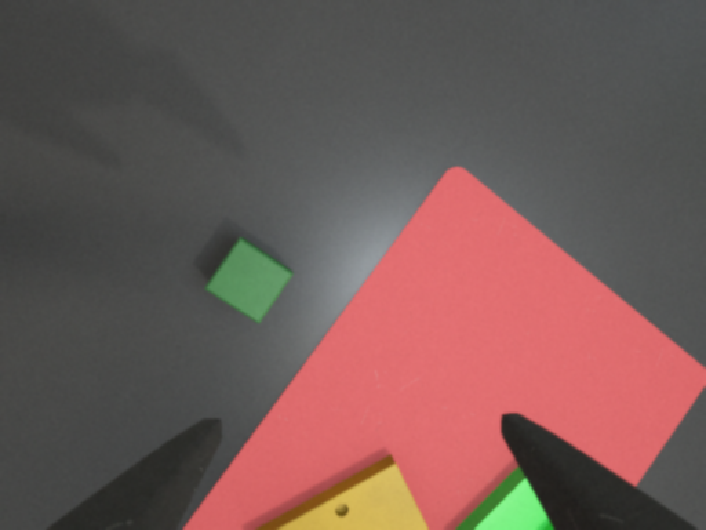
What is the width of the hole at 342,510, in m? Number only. 0.009
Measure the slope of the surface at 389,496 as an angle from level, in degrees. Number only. 0
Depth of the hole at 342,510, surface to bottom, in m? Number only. 0.006
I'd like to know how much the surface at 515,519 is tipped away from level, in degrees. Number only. 0
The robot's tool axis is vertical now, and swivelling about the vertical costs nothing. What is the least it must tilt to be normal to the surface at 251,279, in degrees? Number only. 0
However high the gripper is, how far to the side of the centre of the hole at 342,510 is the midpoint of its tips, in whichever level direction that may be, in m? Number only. 0.131
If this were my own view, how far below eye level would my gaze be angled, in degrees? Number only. 81
